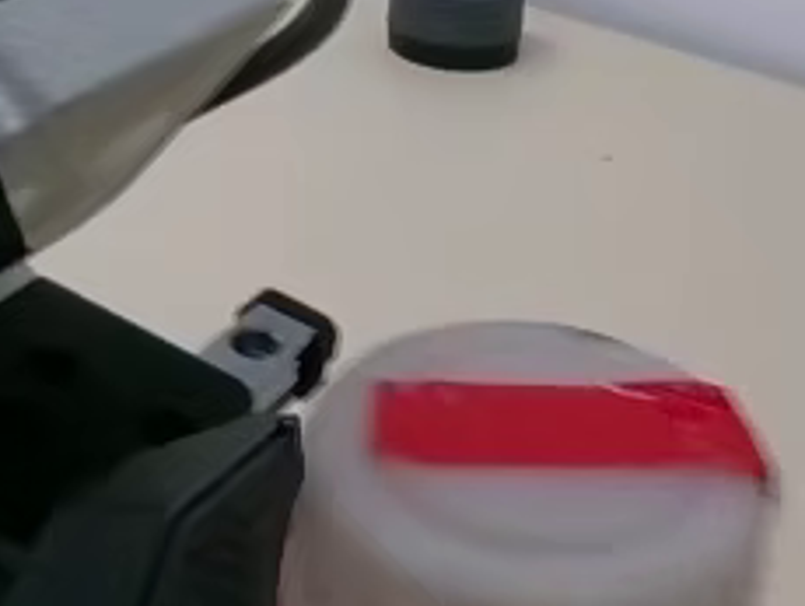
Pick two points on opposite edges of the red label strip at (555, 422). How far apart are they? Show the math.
Actual size ≈ 3.1 cm
Endpoints: (371, 413), (749, 433)
Size in pixels = √((749 − 371)² + (433 − 413)²) = 379 px
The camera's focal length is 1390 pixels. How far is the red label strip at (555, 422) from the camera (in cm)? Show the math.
Distance = focal length × actual size / size in pixels = 1390 × 3.1 / 379 = 11.4 cm
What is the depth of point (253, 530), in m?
0.089
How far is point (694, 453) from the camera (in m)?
0.110
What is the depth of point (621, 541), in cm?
10.3
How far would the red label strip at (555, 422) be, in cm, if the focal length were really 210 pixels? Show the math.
Distance = focal length × actual size / size in pixels = 210 × 3.1 / 379 = 1.7 cm
